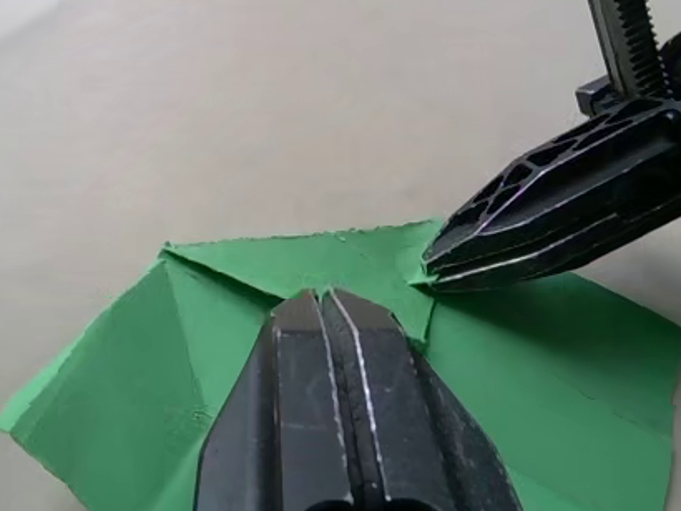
[request] Quick one: depth of the spot at [625, 467]? (Unit: centimetres) Leave out the unit.
[reply] 18.0
[request] I want to know how far the spot at [676, 189] is from the camera. (Unit: centimetres) Leave out the unit.
[reply] 18.0
[request] the camera and the spot at [507, 372] less than 7.7 centimeters apart? Yes or no?
[reply] No
